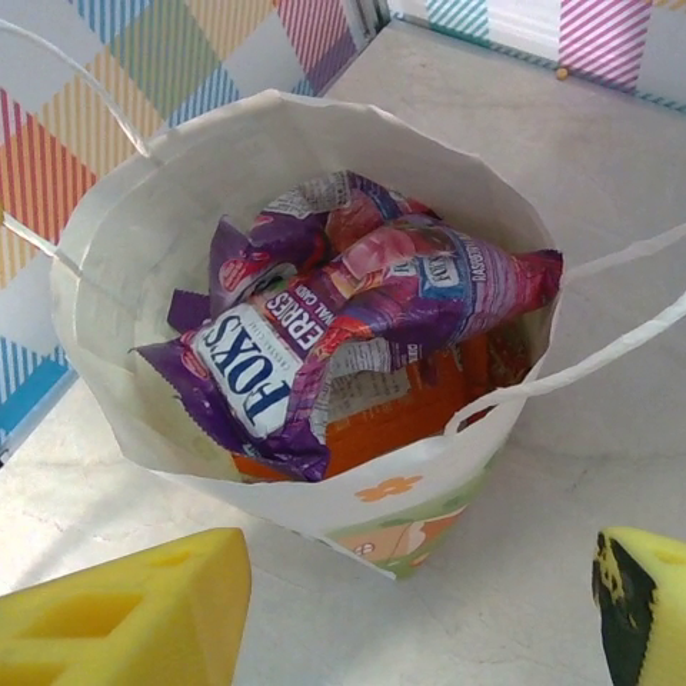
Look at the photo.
- does the gripper need to shift right to line up with the bag near x=146, y=243
= no
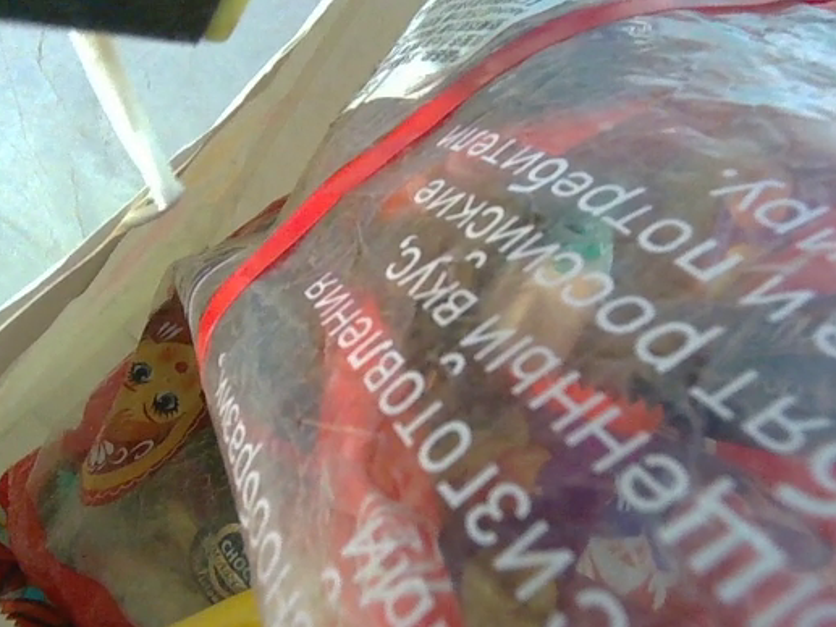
- does the gripper need to shift right to line up with the red packet near x=597, y=362
= yes
